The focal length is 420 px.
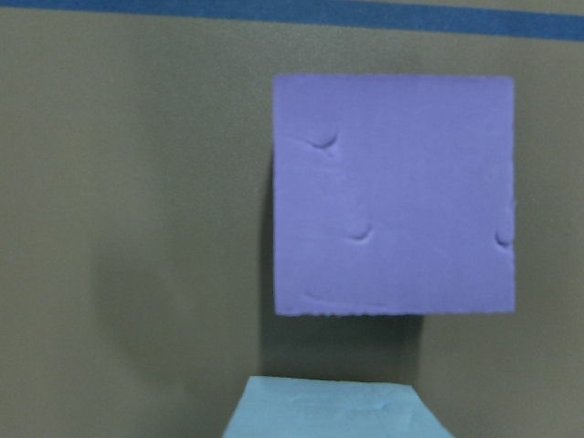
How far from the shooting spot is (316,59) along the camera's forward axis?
159mm

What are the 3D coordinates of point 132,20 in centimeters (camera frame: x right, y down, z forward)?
(-5.9, -7.4, 15.6)

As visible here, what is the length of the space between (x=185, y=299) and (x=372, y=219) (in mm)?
89

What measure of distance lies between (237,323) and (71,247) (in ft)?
0.225

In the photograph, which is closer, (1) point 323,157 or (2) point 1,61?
(1) point 323,157

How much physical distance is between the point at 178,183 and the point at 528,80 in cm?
14.1

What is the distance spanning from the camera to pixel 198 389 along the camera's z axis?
6.42 inches

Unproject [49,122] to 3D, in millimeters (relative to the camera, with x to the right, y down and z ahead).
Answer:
(-90, -36, 156)

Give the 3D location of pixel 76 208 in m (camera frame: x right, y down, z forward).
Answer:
(-0.081, -0.004, 0.158)

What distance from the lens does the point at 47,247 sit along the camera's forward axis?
0.158 metres

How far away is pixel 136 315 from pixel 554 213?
16.8 centimetres

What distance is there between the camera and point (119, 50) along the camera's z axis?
0.512 feet

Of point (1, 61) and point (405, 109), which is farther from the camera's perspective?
point (1, 61)

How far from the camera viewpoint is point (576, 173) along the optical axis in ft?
0.544

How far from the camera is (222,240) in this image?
0.528 feet

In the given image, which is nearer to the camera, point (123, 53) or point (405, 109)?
point (405, 109)

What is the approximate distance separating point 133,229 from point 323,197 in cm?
8.8

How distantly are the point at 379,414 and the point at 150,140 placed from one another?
124 mm

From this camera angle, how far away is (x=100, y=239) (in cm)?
15.9

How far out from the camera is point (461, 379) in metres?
0.168

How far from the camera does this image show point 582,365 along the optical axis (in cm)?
17.0
